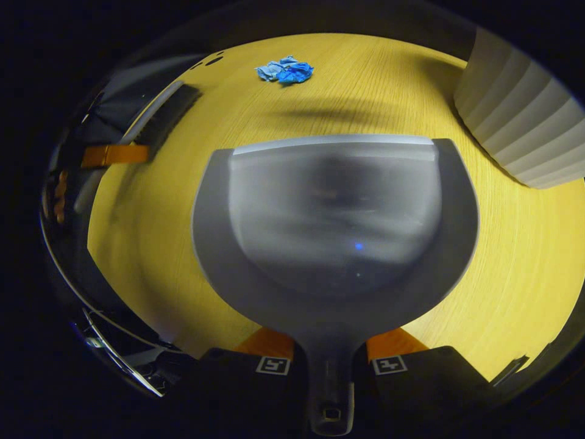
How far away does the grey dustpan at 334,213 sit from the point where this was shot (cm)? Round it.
15
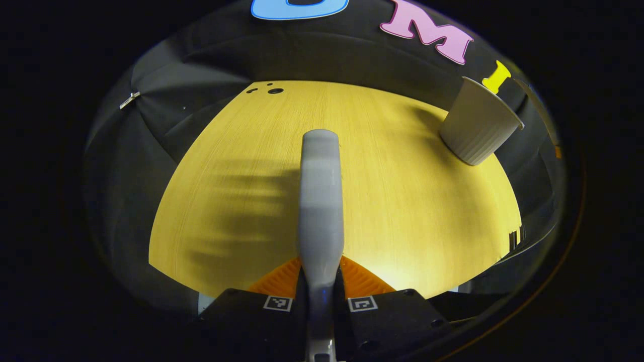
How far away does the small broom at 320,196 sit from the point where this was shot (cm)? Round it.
12
